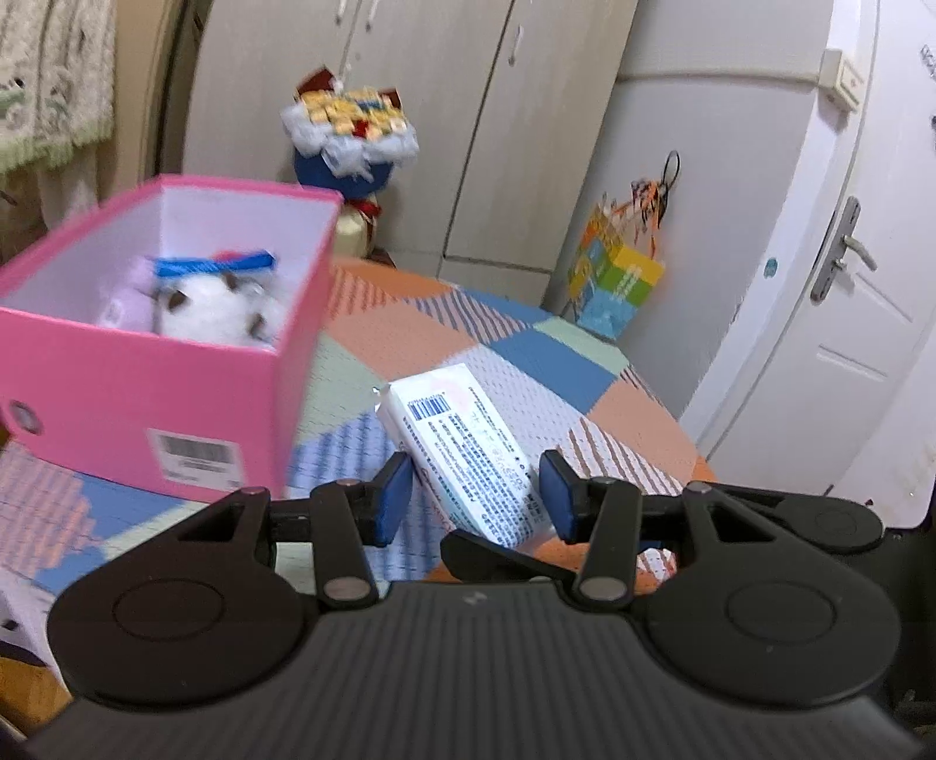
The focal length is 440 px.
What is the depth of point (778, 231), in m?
0.571
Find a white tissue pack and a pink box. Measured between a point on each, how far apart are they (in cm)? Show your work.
White tissue pack: at (479, 481), depth ~ 15.1 cm
Pink box: at (102, 391), depth ~ 14.8 cm
Gap across the image ~ 17.6 cm
Depth gap = 15.1 - 14.8 = 0.3 cm
Straight-line distance = sqrt(gap across the image**2 + depth gap**2) = sqrt(17.6**2 + 0.3**2) = 17.6 cm
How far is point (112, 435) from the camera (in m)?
0.163
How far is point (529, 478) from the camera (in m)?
0.160
